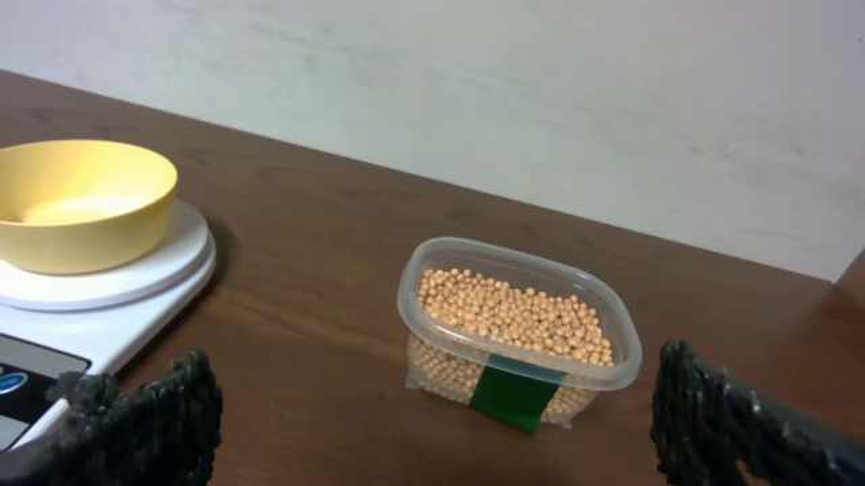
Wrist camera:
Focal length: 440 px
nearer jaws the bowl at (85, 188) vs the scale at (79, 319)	scale
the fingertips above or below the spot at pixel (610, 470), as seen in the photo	above
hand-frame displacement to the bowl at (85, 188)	left: 259 mm / down: 29 mm / forward: 240 mm
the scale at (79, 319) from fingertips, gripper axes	left: 218 mm / down: 85 mm / forward: 151 mm
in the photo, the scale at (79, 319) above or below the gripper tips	above
